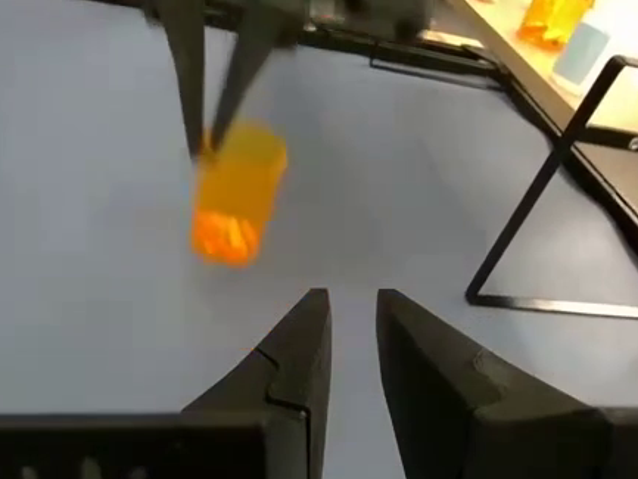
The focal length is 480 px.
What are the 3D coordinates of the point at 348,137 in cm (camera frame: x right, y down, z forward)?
(2.9, -10.1, 47.8)

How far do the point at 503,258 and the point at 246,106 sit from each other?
0.28m

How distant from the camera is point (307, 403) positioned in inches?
2.39

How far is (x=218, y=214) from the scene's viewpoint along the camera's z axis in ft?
0.80

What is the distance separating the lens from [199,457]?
0.117 ft

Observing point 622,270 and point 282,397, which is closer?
point 282,397

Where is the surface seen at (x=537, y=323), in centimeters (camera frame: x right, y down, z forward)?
(15.6, 6.0, 34.2)

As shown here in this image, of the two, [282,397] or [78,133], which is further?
[78,133]

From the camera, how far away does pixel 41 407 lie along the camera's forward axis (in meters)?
0.23

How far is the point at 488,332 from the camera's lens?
326mm

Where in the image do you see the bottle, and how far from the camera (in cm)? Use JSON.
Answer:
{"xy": [236, 193], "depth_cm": 23.8}

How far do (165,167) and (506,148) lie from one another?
372 mm

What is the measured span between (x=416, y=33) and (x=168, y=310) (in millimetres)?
201

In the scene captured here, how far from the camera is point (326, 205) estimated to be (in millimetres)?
390

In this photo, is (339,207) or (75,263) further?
(339,207)

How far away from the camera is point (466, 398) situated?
65mm

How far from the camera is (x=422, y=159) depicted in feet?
1.57

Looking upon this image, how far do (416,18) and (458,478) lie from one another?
0.672ft
